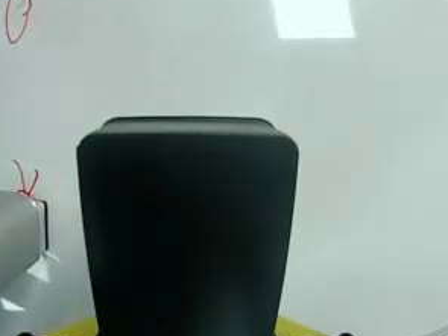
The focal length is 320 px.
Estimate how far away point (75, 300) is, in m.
0.218
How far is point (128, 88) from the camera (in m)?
0.185
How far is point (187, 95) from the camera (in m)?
0.183
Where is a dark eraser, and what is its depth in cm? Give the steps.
Location: (187, 271)
Edges: (90, 279), (283, 279)
Apparent span = 283 - 90 = 193 px
Physical span: about 5.1 cm
Depth = focal length * physical span / apparent span = 320 * 5.1 / 193 = 8.5 cm
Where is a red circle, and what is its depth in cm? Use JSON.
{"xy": [17, 11], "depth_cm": 17.9}
